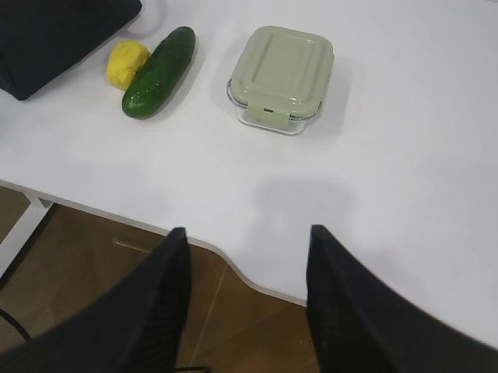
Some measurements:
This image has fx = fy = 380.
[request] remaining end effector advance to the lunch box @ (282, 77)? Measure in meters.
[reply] about 0.340 m
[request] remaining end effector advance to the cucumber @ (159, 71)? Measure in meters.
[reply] about 0.364 m
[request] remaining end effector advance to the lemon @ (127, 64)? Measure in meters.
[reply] about 0.373 m
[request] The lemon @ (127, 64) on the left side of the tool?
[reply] yes
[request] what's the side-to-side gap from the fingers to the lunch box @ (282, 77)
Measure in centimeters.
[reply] 4.7 cm right
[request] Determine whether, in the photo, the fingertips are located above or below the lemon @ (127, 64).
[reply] below
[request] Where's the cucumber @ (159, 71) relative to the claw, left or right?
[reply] left
